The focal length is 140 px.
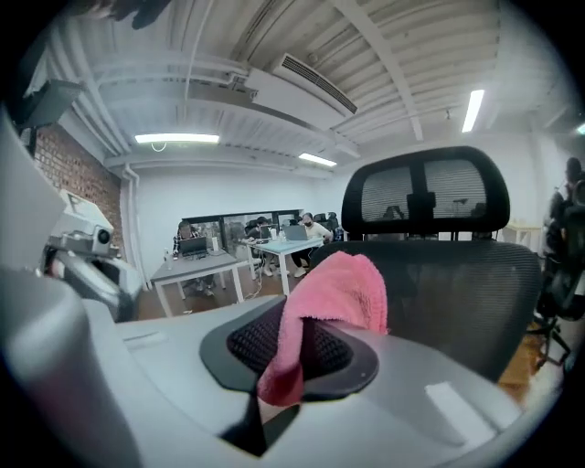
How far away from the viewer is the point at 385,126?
2.27 meters

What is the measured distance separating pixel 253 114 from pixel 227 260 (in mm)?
1984

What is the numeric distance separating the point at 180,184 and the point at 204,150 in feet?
3.07

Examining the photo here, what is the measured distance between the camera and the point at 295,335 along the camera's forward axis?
84 millimetres

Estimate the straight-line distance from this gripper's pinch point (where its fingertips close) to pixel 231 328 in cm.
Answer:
5.7

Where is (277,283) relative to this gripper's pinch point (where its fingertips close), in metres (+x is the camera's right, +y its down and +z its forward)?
(-0.263, 0.881, 2.189)

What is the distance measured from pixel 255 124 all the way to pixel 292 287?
9.866ft

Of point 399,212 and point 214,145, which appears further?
point 214,145

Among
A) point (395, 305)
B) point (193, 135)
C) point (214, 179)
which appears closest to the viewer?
point (395, 305)

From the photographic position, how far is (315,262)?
0.35m

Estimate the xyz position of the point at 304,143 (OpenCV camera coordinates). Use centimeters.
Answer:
(29.4, -216.2, 307.0)

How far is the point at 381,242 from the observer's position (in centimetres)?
26.5

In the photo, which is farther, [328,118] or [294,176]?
[294,176]

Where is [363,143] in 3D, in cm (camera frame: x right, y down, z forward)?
(192.0, -238.2, 314.8)

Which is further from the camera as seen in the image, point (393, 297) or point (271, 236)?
point (271, 236)

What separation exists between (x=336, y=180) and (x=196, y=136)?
3916 millimetres

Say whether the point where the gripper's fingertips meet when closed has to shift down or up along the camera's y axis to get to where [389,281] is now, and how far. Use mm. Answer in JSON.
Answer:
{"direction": "down", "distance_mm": 50}

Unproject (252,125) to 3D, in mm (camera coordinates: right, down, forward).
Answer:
(-766, -1996, 2199)

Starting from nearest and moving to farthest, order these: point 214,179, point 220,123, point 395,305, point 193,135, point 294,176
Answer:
point 395,305, point 193,135, point 220,123, point 214,179, point 294,176

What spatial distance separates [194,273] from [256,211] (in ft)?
9.18

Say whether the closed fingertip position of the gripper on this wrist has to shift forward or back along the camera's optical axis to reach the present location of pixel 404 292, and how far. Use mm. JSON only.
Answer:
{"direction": "forward", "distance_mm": 100}

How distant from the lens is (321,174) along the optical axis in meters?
4.21

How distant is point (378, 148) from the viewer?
2.97 m

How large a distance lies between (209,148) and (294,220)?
292.5 cm

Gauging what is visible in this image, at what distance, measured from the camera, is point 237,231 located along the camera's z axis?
3472 millimetres

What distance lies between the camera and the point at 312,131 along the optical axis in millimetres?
2203

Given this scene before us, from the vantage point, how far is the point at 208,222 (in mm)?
3041
